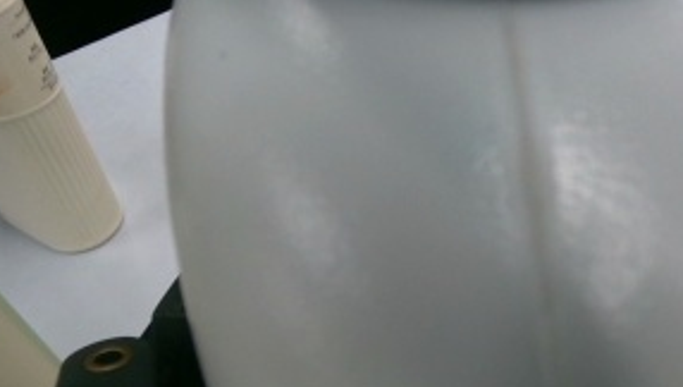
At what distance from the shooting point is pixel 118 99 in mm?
484

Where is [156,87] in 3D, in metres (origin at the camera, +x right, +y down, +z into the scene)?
(-0.173, -0.099, 0.496)

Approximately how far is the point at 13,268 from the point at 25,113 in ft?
0.42

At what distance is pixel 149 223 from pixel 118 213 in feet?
0.07

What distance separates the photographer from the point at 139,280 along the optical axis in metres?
0.34

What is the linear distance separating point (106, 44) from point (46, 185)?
0.941 ft

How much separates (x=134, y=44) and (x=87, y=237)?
0.27 meters

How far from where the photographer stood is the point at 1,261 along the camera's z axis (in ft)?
1.16

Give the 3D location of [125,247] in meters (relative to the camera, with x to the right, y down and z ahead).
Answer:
(-0.150, 0.038, 0.360)

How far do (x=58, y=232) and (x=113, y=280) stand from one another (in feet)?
0.16

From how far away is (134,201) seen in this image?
0.39 meters

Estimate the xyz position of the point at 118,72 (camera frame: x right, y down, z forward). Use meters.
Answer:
(-0.216, -0.116, 0.513)

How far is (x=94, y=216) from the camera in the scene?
350 millimetres

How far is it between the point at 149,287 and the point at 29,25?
0.16m

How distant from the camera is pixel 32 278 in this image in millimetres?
344

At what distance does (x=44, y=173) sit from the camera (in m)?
0.31

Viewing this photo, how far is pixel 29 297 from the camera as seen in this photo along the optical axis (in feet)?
1.09

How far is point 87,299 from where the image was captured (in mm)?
331
